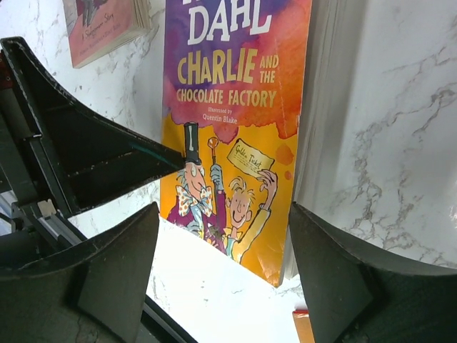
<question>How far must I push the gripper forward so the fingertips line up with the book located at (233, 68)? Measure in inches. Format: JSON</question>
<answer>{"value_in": 2.9}</answer>
